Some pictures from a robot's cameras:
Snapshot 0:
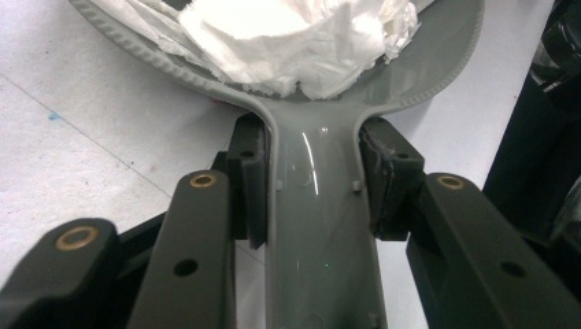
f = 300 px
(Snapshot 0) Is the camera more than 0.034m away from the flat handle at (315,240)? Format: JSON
{"value": true}
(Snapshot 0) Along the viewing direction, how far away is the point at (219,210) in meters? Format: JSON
{"value_m": 0.065}
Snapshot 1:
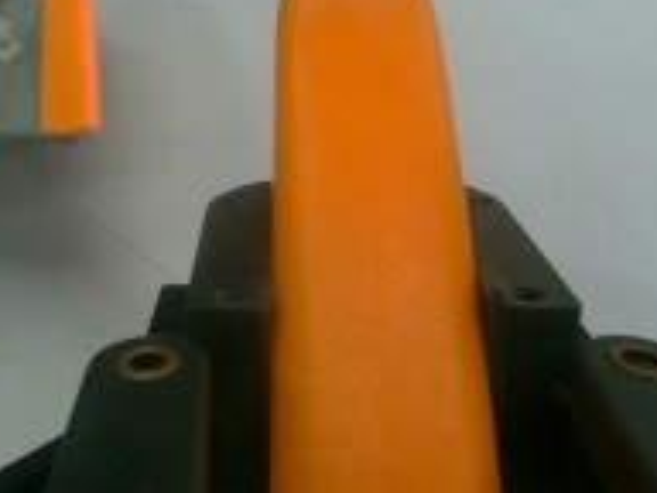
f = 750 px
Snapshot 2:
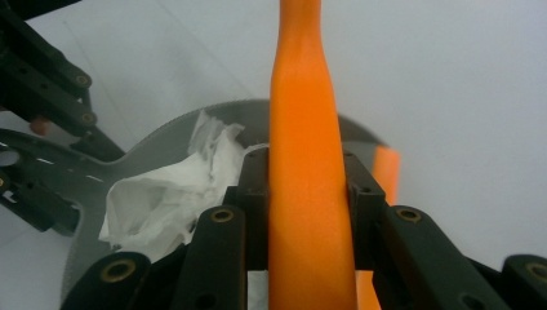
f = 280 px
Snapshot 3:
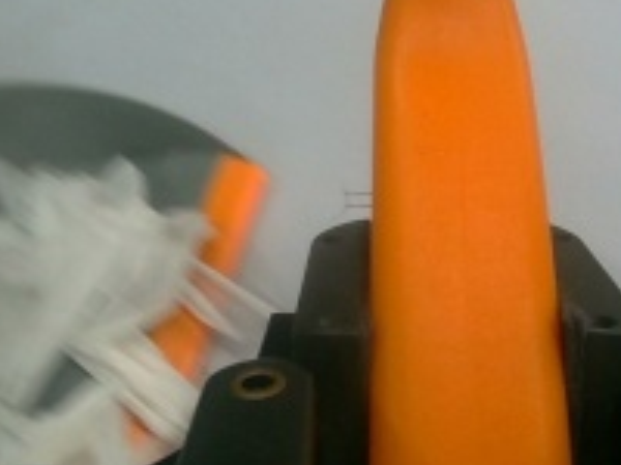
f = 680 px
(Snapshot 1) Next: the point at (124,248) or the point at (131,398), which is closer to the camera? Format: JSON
{"value": "point at (131,398)"}
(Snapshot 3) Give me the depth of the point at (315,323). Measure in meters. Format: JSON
{"value_m": 0.079}
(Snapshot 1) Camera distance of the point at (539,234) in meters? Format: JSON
{"value_m": 0.257}
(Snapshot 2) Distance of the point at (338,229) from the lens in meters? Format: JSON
{"value_m": 0.076}
